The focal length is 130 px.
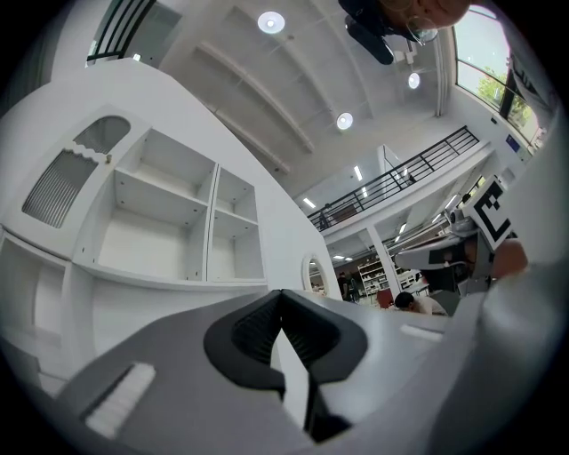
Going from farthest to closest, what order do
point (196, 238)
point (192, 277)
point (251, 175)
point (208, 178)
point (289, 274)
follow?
1. point (251, 175)
2. point (289, 274)
3. point (208, 178)
4. point (196, 238)
5. point (192, 277)

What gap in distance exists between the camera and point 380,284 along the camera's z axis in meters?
5.532

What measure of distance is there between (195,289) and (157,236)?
302mm

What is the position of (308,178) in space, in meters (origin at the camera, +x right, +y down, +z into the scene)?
(1.170, -2.009, 5.446)

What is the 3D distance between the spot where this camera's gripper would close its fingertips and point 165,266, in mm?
634

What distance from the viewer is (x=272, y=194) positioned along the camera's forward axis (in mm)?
1608

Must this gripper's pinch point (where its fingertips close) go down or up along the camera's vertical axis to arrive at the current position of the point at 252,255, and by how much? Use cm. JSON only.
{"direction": "down", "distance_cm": 10.3}

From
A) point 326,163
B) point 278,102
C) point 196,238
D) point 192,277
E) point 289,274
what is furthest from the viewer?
point 326,163

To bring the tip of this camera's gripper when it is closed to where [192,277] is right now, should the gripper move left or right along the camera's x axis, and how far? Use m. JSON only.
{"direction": "left", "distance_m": 0.346}

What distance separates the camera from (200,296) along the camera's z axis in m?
0.541

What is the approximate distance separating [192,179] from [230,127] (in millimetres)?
4539

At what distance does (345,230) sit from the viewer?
12.943 ft

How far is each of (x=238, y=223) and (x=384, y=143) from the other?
6.095m

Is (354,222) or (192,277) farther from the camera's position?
(354,222)

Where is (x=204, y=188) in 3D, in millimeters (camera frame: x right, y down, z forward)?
(-411, -198, 657)

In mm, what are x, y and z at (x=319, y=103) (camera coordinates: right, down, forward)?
(1382, -4307, 3666)

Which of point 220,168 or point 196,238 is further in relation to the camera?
point 220,168

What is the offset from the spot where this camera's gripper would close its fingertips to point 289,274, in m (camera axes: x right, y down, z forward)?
(0.073, 0.383, 1.051)

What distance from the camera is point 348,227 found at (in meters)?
3.904

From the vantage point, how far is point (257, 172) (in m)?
1.546

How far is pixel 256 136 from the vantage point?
445.2cm

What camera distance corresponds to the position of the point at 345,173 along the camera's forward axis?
5165 millimetres

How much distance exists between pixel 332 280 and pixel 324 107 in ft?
18.094

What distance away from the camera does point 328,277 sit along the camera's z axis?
67.03 inches

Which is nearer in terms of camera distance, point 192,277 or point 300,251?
point 192,277

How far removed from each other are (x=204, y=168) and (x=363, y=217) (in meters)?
4.151

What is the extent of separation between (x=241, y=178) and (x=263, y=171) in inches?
40.65
